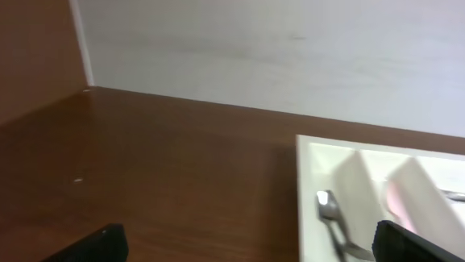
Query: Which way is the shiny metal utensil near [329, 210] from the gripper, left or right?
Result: Right, no doubt.
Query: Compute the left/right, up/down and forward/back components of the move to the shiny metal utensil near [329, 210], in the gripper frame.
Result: Go 9.8 centimeters to the right, 15.3 centimeters down and 19.2 centimeters forward.
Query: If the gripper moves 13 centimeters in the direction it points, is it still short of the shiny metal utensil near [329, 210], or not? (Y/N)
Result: Y
